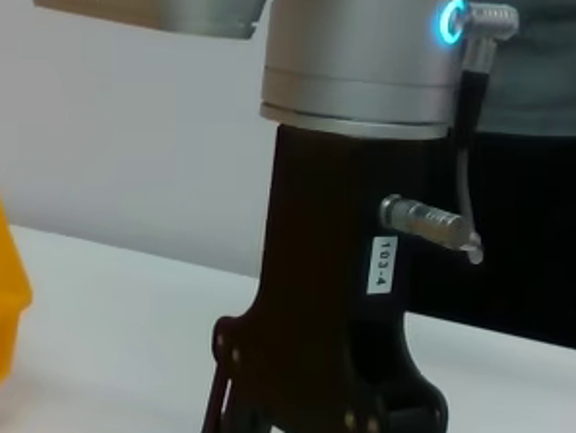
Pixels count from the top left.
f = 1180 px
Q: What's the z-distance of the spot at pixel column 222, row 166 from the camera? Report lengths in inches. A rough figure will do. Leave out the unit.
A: 33
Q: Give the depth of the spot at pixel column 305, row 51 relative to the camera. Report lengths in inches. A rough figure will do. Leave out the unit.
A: 13
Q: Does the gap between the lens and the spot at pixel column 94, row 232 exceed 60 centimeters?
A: Yes.
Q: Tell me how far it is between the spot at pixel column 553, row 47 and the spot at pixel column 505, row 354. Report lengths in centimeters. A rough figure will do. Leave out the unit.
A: 30
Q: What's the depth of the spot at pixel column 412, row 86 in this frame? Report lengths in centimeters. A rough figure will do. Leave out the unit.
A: 32
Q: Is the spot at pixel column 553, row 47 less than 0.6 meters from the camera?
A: No.
